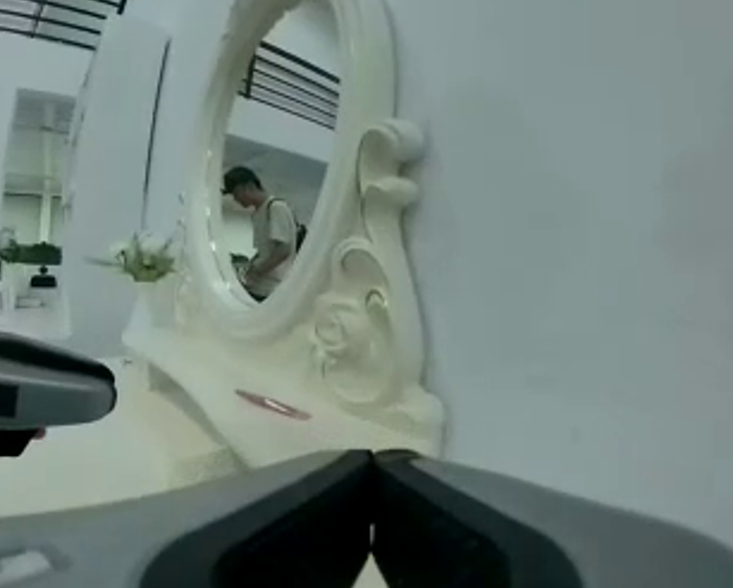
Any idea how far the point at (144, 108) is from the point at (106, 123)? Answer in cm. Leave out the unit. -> 15.7
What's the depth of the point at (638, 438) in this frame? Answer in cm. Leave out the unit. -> 24.4
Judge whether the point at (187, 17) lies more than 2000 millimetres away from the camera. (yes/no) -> No.
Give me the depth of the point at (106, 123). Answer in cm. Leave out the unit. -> 102.9
